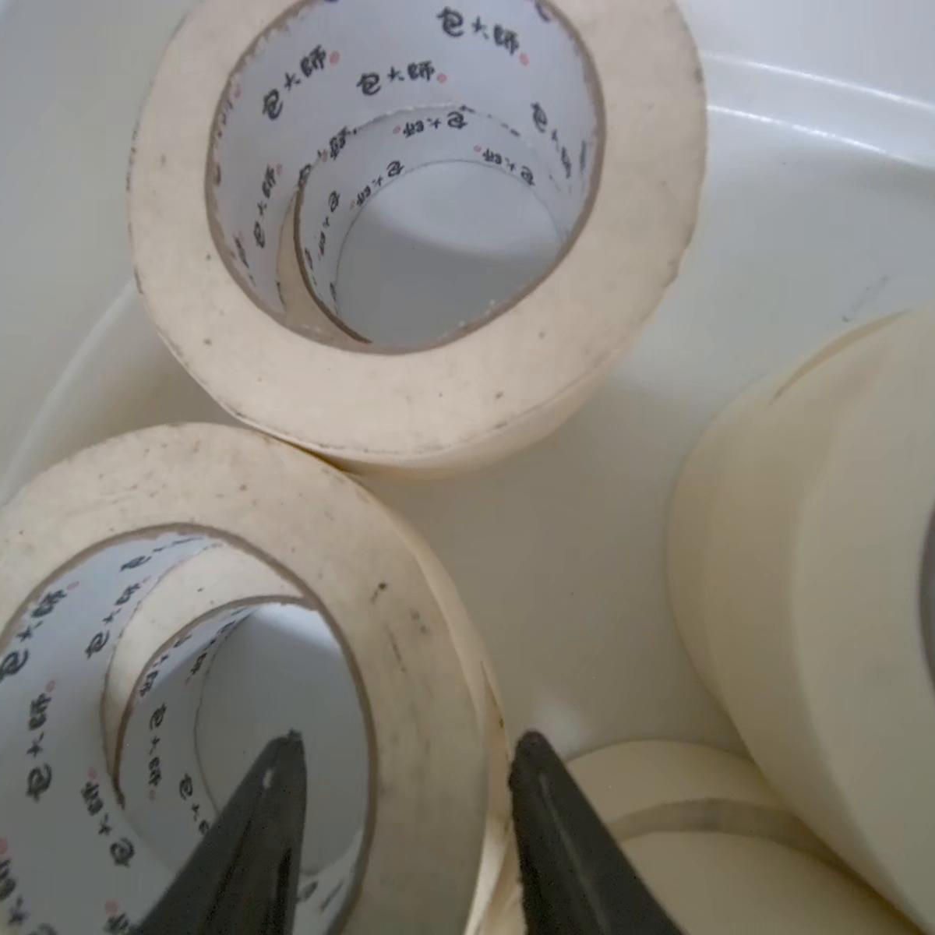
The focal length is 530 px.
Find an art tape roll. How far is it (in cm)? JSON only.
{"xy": [371, 89], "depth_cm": 13.7}
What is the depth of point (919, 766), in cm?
7.7
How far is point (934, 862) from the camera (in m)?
0.076
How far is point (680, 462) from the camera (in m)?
0.154
